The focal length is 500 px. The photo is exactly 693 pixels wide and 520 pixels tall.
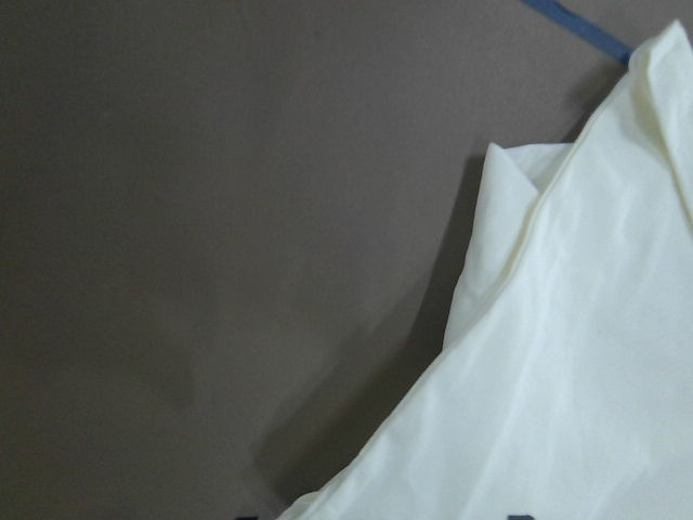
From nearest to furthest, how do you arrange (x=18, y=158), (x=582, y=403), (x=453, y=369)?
(x=18, y=158)
(x=453, y=369)
(x=582, y=403)

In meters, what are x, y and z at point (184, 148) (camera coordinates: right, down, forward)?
(-0.062, -0.043, 0.191)

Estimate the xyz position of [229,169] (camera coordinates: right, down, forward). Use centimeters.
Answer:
(-4.6, -3.6, 19.5)

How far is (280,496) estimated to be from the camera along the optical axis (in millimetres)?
202

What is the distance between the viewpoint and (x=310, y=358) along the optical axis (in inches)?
8.03

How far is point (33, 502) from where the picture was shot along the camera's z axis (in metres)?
0.18

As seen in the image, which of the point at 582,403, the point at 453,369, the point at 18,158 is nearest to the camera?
the point at 18,158

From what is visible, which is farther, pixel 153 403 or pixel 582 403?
pixel 582 403

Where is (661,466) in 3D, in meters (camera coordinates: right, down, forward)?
(0.151, 0.098, 0.241)

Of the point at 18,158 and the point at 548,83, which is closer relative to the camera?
the point at 18,158

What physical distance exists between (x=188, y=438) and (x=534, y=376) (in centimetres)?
14.7

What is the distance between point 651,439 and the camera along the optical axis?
24.0cm

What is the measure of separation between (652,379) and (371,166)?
6.66 inches

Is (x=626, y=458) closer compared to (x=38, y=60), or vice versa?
(x=38, y=60)

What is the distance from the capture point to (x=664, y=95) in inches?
9.35

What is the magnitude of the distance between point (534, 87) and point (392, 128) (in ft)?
0.23

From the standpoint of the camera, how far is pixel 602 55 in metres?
0.23

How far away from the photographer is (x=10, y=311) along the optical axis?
17.8 cm

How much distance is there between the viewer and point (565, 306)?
22.9cm

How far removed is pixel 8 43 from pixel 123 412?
0.14m

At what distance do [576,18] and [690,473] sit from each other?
0.733ft

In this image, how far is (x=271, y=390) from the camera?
0.20m
